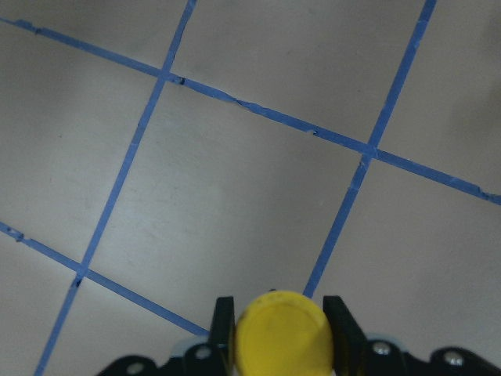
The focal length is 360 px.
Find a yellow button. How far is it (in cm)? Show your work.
Location: (284, 334)
Edge pixels: (236, 333), (331, 333)
Apparent size = 331 - 236 = 95 px
Real size ≈ 3.7 cm
Distance = focal length · real size / apparent size = 360 · 3.7 / 95 = 14.0 cm
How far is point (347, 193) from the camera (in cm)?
36.4
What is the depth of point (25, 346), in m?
0.43
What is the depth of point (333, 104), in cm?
37.0
